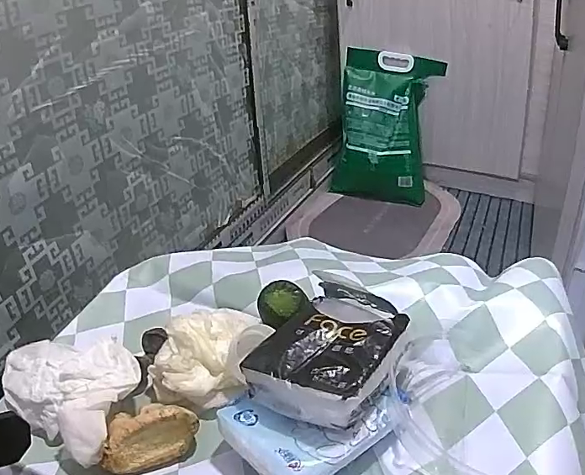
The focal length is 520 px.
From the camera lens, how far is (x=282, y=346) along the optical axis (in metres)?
0.23

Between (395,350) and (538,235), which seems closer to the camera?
(395,350)

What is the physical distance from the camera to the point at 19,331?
1.999 feet

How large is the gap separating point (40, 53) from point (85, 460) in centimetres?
56.4

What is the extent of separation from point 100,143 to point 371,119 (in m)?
0.84

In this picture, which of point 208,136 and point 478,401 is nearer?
point 478,401

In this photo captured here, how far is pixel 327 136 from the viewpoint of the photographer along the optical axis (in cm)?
157.7

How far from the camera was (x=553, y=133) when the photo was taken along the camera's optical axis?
2.938ft

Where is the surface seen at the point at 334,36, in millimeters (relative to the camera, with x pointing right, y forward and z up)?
(120, 1519, 631)

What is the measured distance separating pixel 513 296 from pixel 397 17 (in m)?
1.23

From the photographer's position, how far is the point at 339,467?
0.19 metres

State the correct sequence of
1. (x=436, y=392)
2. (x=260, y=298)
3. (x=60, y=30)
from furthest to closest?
1. (x=60, y=30)
2. (x=260, y=298)
3. (x=436, y=392)

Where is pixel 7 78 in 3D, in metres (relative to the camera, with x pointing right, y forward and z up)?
(-0.341, 0.542, 0.211)

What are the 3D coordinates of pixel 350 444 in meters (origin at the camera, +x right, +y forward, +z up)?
(0.023, 0.197, -0.084)

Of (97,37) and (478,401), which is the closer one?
(478,401)

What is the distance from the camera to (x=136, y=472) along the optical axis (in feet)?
0.68

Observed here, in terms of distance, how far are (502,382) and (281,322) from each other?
11.7 cm

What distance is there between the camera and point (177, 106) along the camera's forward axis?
865mm

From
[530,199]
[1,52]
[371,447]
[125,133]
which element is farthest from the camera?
[530,199]

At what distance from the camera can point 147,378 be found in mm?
261

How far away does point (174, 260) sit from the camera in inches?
13.87

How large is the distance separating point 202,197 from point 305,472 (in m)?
0.84

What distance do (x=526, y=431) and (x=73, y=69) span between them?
677 millimetres
